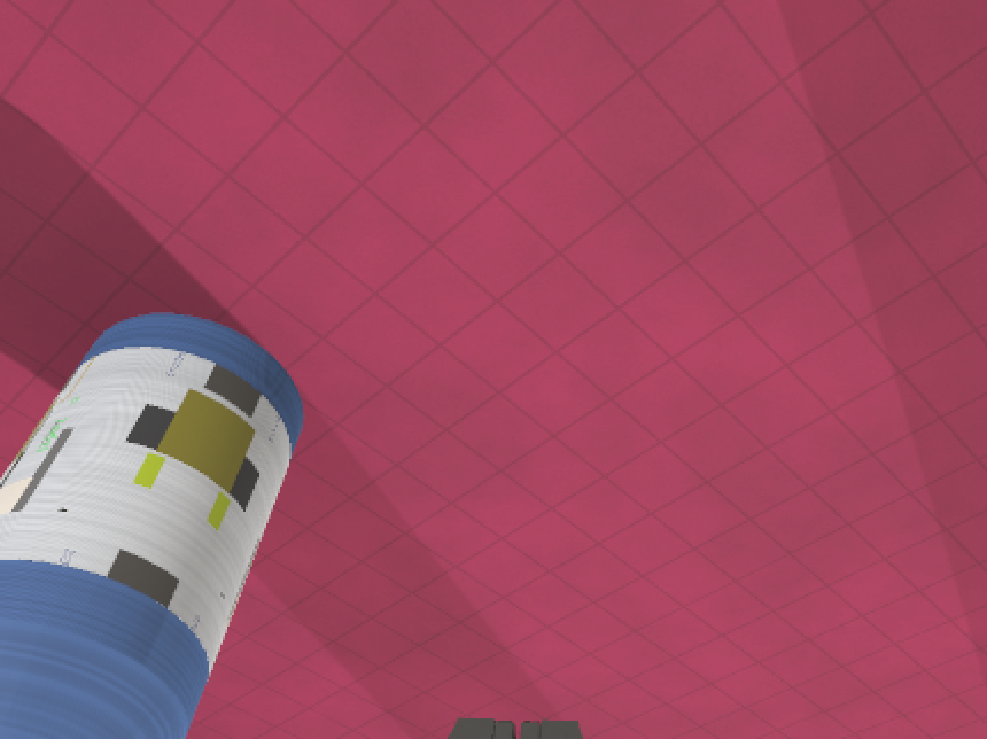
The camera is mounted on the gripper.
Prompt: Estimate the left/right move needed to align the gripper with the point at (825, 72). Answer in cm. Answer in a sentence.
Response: The left/right displacement of the point at (825, 72) relative to the tool tip is 5.7 centimeters right.

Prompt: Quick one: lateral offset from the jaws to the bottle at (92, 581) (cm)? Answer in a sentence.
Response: The left-right offset of the bottle at (92, 581) with respect to the end effector is 9.7 centimeters left.

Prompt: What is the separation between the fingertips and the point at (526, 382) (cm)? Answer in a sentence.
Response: From the fingertips, the distance to the point at (526, 382) comes to 16.5 centimeters.

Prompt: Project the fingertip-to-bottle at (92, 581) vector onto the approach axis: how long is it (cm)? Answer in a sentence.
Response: Measured along the approach axis, the fingertips are short of the bottle at (92, 581) by 5.9 centimeters.

